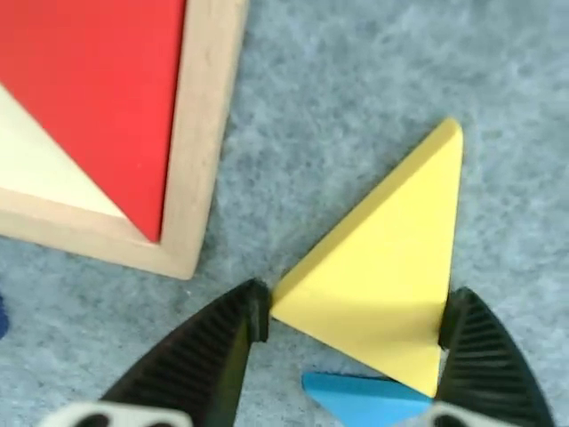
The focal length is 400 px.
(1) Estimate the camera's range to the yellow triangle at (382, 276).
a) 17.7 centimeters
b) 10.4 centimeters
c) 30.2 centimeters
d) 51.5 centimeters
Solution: b
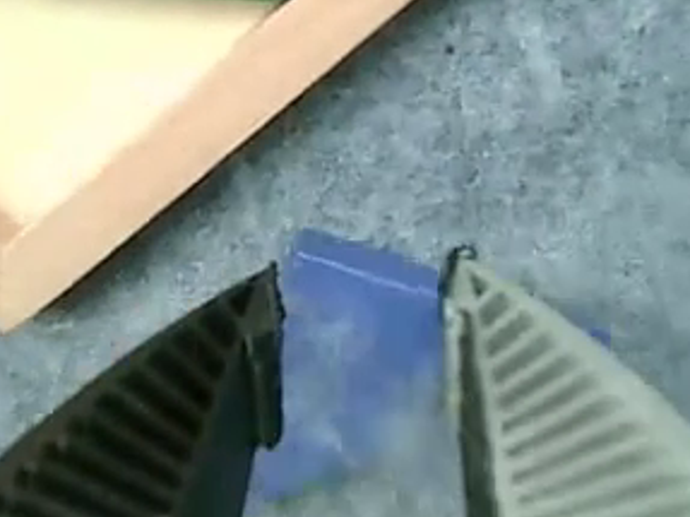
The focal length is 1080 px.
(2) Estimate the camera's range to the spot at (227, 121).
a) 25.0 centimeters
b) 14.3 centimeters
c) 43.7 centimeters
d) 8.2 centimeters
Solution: b
